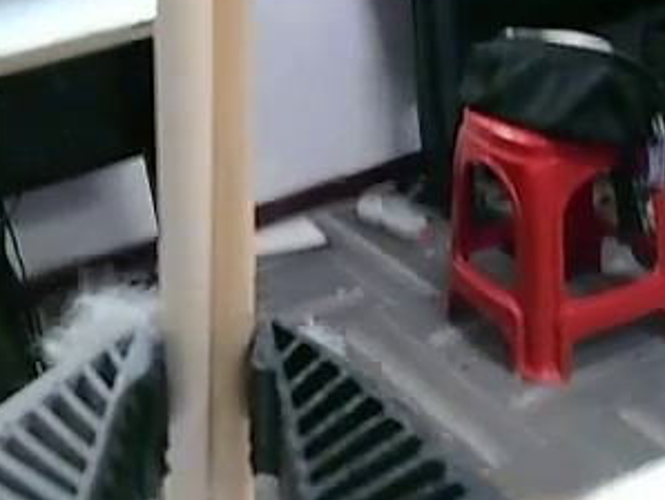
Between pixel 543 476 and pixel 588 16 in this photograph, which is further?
pixel 588 16

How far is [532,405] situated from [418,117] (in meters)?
0.903

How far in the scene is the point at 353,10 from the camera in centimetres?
227.1

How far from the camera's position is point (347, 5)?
7.412 feet

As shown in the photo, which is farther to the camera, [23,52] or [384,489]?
[23,52]

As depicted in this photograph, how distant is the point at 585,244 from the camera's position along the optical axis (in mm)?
1842

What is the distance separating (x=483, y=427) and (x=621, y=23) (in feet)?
3.018

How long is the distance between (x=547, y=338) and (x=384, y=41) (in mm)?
924

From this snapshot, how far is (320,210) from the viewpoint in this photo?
224.1 cm

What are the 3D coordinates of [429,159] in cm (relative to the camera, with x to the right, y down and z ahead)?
(22.3, -20.9, 236.9)

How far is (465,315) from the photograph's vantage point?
1.877m

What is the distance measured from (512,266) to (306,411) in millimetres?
1786

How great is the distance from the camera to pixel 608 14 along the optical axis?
2.141m

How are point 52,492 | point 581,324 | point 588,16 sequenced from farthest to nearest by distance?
point 588,16, point 581,324, point 52,492

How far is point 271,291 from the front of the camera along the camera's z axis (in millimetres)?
1986

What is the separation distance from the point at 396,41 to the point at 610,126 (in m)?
0.894

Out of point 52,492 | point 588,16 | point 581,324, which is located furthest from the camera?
point 588,16

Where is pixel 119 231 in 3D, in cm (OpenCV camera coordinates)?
(-44.9, -3.7, 212.0)

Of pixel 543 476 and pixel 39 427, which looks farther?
pixel 543 476

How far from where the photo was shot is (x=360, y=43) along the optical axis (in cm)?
231.1

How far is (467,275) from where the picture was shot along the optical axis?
71.68 inches

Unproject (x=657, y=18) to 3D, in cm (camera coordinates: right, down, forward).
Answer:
(59.8, -43.0, 193.0)

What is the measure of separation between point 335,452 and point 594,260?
5.963 feet
